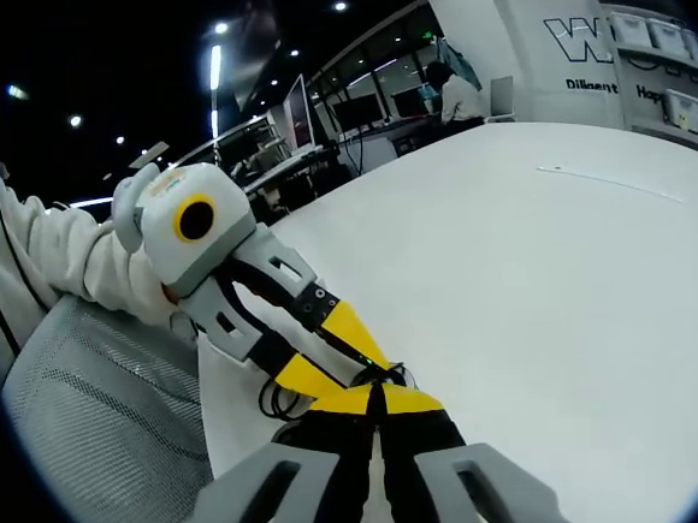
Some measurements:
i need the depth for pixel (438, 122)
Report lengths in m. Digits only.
1.713
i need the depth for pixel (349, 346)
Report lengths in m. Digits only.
0.141
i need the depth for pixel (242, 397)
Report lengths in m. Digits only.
0.186
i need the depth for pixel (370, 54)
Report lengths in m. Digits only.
2.894
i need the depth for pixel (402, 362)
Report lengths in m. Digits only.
0.157
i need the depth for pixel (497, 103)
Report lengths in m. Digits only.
1.513
